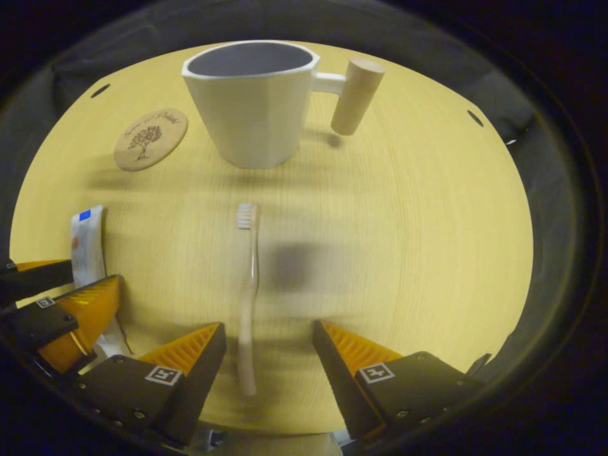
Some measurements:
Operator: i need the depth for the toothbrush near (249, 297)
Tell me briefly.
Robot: Looks like 0.148 meters.
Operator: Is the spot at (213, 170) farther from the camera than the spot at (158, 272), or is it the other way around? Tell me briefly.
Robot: I think the spot at (213, 170).
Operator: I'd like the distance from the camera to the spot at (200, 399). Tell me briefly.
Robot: I'd say 0.057 meters.
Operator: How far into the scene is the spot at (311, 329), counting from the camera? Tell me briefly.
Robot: Roughly 0.153 meters from the viewpoint.
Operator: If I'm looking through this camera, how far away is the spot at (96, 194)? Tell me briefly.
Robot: I'd say 0.147 meters.
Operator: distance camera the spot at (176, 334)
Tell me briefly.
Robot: Looks like 0.133 meters.
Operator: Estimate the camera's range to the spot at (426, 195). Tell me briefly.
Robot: Roughly 0.202 meters.
